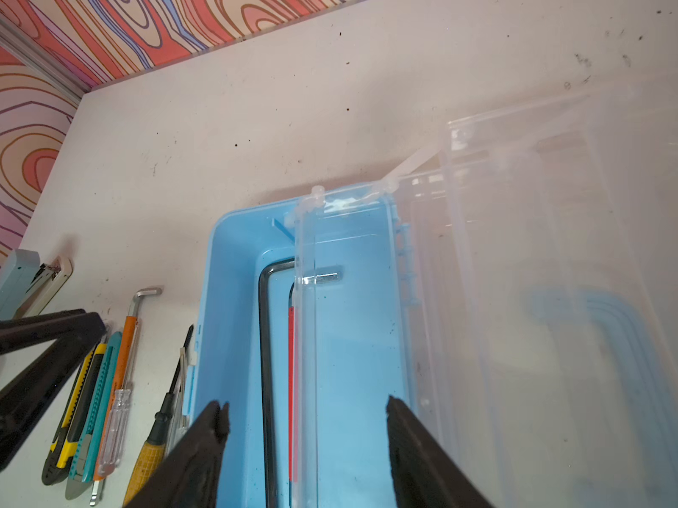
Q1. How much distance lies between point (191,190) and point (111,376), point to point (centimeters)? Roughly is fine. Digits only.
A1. 23

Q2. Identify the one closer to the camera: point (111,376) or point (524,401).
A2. point (524,401)

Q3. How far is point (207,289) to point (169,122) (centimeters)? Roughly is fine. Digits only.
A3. 35

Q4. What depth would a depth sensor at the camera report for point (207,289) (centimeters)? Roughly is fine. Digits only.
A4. 22

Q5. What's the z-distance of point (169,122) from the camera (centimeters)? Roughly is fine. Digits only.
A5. 42

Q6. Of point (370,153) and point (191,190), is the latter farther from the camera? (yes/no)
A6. Yes

